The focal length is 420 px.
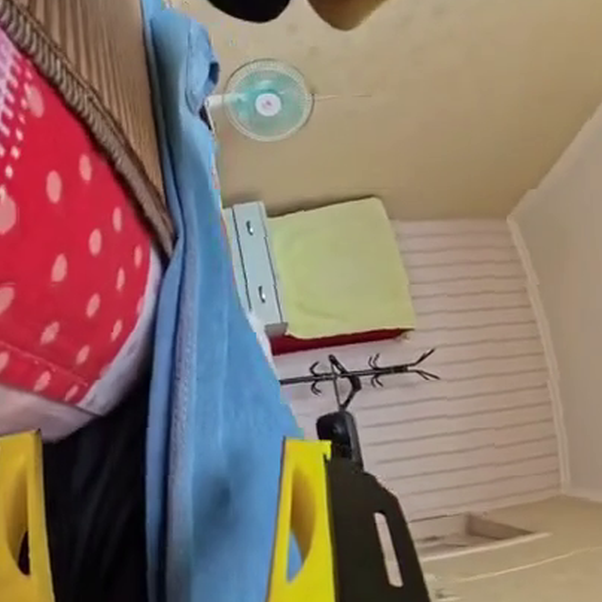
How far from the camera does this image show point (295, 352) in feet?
9.912

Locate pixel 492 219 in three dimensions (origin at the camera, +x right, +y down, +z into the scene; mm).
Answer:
(1730, -800, 3786)

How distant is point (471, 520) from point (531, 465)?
0.789m

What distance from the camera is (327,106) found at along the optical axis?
87.67 inches

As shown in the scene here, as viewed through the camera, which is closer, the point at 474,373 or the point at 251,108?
the point at 251,108

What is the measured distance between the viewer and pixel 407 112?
2388mm

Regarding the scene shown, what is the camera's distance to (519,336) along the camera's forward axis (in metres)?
3.546

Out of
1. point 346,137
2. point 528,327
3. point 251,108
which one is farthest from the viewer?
point 528,327

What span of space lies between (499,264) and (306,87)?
104.38 inches

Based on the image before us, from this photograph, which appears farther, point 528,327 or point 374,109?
point 528,327

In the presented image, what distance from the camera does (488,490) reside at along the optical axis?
315.5 cm

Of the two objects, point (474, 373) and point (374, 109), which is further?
point (474, 373)

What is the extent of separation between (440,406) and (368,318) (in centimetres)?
96.4

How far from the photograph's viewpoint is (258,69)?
162.0 cm

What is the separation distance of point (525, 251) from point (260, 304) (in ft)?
8.456

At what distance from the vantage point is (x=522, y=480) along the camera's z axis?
3254 millimetres

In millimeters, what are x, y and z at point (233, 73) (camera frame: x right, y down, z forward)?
(-209, -933, 1642)

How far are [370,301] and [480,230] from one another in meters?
1.528

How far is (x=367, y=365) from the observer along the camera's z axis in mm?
3092

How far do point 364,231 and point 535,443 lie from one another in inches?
89.74

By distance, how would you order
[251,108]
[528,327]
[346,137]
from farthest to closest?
[528,327]
[346,137]
[251,108]

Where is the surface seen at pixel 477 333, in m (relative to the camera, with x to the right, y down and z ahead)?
(1.458, 0.184, 3.450)

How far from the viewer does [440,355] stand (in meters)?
3.316
